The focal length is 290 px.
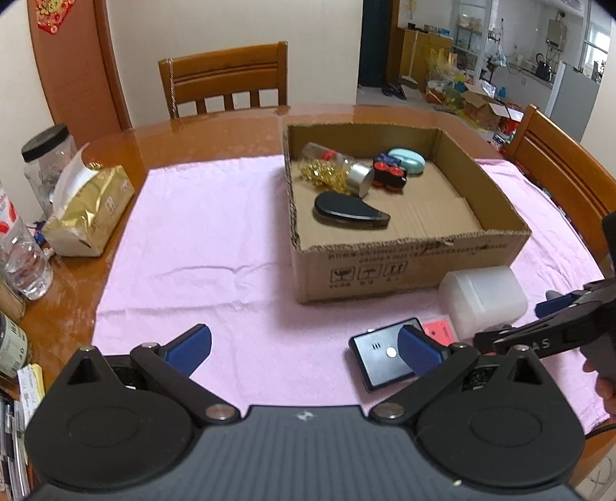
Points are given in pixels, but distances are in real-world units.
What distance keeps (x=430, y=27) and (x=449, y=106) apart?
4.067 ft

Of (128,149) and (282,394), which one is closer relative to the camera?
(282,394)

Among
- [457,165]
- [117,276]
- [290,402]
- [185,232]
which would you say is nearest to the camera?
[290,402]

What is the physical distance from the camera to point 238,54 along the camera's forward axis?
26.53 inches

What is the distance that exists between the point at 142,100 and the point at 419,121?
2088 mm

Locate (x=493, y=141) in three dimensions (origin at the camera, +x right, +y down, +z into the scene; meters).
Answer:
(1.258, -0.790, 1.495)

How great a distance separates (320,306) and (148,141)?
1.702 ft

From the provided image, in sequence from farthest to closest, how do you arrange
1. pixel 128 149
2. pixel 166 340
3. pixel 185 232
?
pixel 128 149 → pixel 185 232 → pixel 166 340

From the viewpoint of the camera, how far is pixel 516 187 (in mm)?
415

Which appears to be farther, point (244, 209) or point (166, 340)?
point (244, 209)

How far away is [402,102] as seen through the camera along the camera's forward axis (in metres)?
2.826

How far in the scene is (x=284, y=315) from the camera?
0.263 meters

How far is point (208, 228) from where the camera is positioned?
0.335 m

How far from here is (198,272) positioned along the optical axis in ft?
0.957

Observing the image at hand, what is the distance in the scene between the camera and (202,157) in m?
0.448

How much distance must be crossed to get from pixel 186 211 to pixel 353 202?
216 mm

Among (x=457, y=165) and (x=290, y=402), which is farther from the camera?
(x=457, y=165)

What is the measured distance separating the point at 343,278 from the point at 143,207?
30.6 cm

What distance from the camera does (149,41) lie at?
4.422 ft

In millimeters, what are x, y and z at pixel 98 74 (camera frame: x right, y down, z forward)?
(-1402, -1254, 1249)

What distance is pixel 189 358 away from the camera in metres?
0.112

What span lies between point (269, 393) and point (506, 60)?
510.6 centimetres

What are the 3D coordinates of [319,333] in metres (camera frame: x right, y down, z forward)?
(0.013, 0.066, 0.251)
